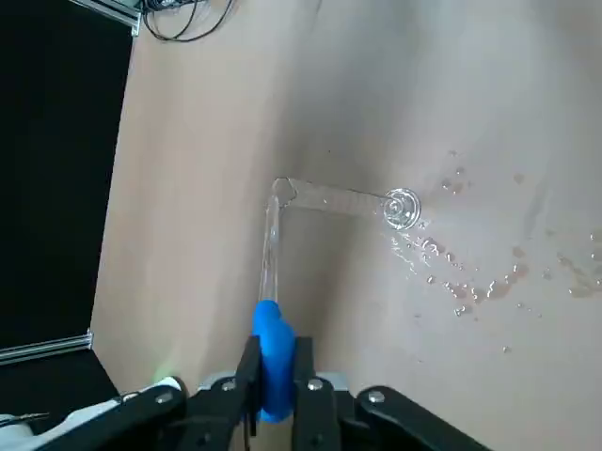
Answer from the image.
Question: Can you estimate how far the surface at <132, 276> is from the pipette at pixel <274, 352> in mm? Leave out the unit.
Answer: 1149

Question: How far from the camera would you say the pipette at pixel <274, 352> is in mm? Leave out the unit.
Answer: 132

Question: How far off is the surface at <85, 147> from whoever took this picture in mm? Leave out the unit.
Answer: 1207

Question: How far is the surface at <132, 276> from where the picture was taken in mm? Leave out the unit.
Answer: 1147

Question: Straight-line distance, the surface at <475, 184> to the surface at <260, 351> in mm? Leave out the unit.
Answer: 411

